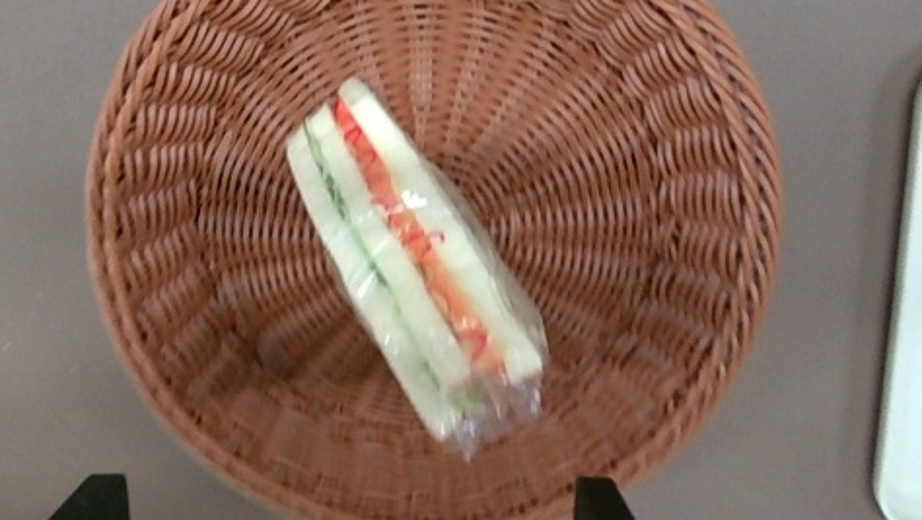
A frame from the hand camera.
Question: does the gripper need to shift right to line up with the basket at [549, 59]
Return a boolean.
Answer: true

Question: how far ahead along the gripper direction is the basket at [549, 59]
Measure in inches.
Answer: 7.5 inches

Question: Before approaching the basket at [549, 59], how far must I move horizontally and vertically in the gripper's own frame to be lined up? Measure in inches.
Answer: right: 2.9 inches; up: 4.1 inches

